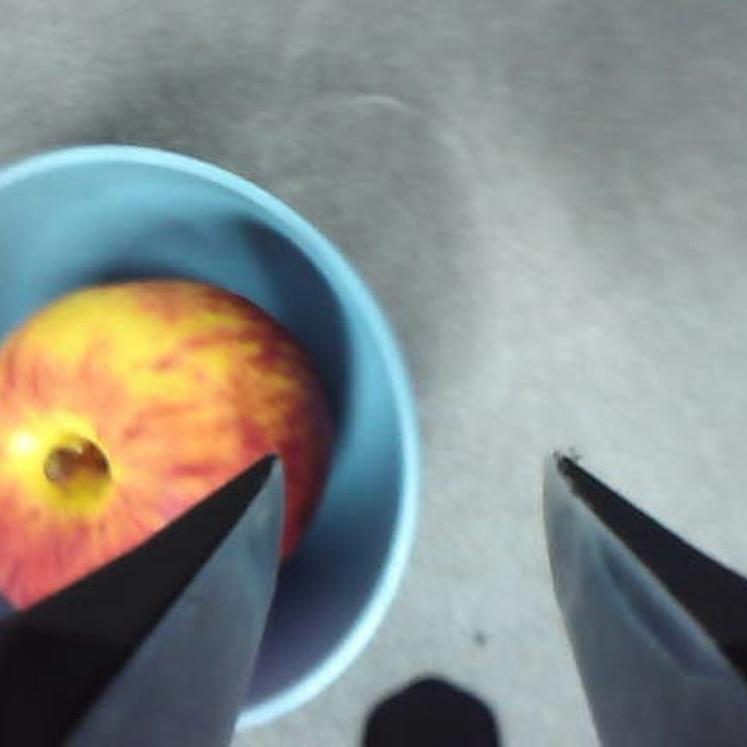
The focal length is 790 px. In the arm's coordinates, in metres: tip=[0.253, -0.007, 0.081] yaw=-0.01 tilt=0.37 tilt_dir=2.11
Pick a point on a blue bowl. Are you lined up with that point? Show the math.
Blue bowl: pixel (373, 431)
Going straight down, the gripper lands at: (475, 404)
Gap right in the image ≈ -0.019 m
Gap up in the image ≈ -0.001 m
Image right, in the arm's axes = (cos(yaw), sin(yaw)) = (cos(-0.01), sin(-0.01)) = (1.000, -0.010)
Image up, in the arm's axes = (-sin(yaw), cos(yaw)) = (0.010, 1.000)
Move = gap right × image right + gap up × image up = -0.019 × (1.000, -0.010) + (-0.001) × (0.010, 1.000) = (-0.019, -0.001) m
Target = tip + move = (0.253, -0.007) + (-0.019, -0.001) = (0.234, -0.008) m
Distance to move = √((-0.019)² + (-0.001)²) = 0.019 m
Lined up (within 0.02 m)? 0.019 < 0.02, so yes
